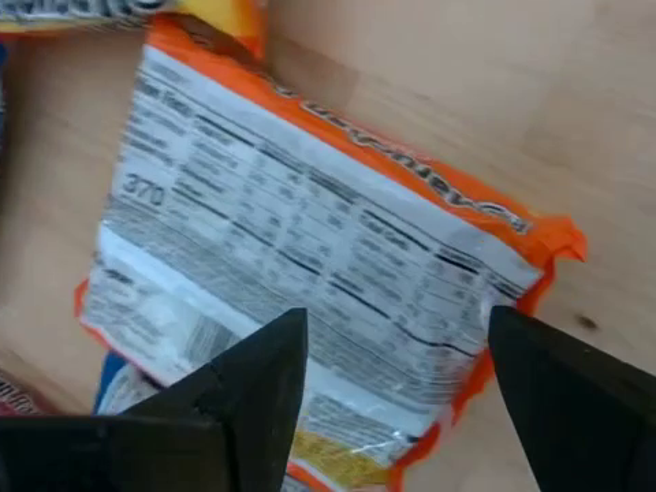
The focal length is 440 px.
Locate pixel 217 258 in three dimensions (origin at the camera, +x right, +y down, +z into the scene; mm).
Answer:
(-31, 4, 127)

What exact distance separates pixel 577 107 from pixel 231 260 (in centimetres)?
10.0

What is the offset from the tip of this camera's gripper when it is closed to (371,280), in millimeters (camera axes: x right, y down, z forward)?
(-6, -10, 2)

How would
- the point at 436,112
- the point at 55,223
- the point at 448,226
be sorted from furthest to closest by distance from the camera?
the point at 55,223 > the point at 436,112 > the point at 448,226

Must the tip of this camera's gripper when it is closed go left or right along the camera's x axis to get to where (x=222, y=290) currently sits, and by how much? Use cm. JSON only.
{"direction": "left", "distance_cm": 4.7}

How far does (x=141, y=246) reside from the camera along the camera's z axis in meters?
0.14

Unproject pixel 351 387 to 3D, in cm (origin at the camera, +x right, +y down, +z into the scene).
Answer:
(0.7, 3.8, 11.9)

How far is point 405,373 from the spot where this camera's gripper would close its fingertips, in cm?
1.6

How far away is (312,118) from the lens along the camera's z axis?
11.3 cm

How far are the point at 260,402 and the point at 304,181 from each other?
0.06 m

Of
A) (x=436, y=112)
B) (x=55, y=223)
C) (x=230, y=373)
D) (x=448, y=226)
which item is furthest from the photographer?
(x=55, y=223)

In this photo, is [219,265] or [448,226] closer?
[448,226]

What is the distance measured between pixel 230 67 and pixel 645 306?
0.13 metres

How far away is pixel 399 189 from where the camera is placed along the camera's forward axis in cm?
10.4

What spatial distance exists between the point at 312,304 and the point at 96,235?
0.383ft

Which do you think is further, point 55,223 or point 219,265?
point 55,223

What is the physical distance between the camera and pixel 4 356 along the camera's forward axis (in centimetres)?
23.0

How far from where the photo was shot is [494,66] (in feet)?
0.38

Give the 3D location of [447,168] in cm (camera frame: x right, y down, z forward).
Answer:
(3.3, -2.1, 11.9)

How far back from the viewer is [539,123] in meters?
0.11

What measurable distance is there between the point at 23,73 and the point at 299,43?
0.12 metres

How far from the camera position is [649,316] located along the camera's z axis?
4.40 inches

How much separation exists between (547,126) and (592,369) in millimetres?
70

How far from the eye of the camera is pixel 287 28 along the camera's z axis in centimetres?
13.7

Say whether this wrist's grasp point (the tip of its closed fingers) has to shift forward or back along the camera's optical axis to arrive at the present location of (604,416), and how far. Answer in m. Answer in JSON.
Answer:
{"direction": "back", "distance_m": 0.047}

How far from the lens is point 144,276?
0.456 feet
